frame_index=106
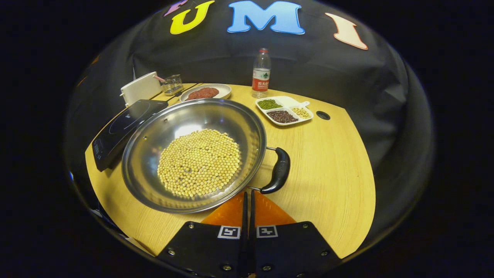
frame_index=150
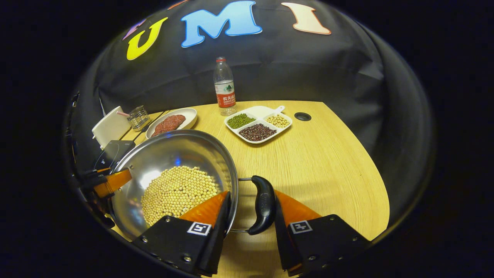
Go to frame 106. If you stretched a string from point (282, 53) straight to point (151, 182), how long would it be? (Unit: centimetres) 64.4
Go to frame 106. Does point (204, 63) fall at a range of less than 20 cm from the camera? no
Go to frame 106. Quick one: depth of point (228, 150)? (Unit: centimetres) 23.4
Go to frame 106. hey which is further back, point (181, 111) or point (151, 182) point (181, 111)
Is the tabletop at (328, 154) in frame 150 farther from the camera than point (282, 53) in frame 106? no
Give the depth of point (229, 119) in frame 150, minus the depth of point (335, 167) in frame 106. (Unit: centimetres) 14.5
